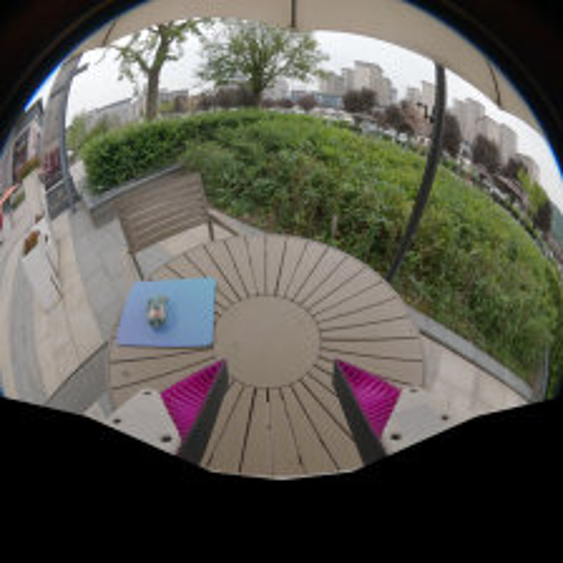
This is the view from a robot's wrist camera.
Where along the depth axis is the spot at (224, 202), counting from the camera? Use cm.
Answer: 234
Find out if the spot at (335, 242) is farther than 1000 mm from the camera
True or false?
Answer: True.
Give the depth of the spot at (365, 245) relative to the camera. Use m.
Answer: 1.67
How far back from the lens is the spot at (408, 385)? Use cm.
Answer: 40
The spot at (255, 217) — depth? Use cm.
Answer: 228
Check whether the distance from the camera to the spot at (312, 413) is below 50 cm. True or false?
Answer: True.
